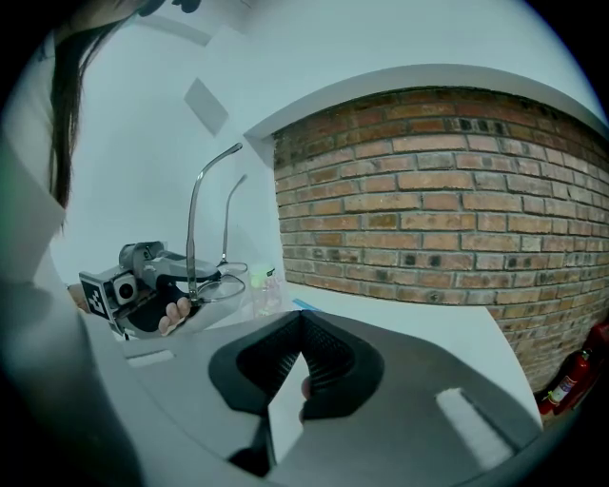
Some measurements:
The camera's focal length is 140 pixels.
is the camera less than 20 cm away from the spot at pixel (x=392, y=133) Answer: No
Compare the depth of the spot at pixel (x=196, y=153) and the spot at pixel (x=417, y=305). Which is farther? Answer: The spot at pixel (x=196, y=153)
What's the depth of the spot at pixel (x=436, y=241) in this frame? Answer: About 34.5 cm
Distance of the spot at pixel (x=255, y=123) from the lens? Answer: About 43.1 cm
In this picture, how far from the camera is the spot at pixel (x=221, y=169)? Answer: About 48.1 cm
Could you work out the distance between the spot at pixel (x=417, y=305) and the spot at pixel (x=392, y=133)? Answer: About 56.4 cm
